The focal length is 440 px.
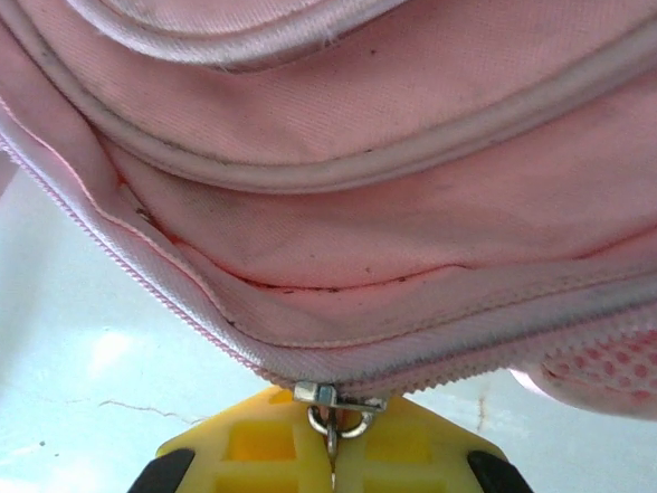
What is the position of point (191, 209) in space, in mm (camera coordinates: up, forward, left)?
(9, 106, 33)

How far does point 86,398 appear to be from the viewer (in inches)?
8.26

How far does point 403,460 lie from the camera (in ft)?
0.231

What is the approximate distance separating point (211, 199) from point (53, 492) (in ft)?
0.691

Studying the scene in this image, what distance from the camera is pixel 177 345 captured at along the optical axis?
0.194m

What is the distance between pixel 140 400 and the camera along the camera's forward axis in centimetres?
20.2

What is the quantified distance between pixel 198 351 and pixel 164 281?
0.381 feet

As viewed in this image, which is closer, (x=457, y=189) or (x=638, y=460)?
(x=457, y=189)

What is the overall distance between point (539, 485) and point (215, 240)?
0.152m

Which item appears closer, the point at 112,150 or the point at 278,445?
the point at 278,445

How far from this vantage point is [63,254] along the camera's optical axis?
0.204 m

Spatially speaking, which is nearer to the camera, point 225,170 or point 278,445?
point 278,445

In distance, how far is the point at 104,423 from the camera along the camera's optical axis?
20.9 centimetres

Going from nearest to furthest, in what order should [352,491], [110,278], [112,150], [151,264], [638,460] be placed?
[352,491] → [151,264] → [112,150] → [638,460] → [110,278]

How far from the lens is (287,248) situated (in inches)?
4.01

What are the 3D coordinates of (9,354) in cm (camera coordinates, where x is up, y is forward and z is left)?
(-5.5, 21.9, 16.1)

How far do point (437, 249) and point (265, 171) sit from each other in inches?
1.72

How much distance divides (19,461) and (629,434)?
279 mm

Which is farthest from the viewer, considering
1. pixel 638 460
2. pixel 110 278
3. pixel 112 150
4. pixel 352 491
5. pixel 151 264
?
pixel 110 278

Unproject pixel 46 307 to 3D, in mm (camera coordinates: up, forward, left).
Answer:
(-30, 210, 137)

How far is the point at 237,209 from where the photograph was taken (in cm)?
10.6

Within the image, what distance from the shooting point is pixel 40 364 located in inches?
8.45
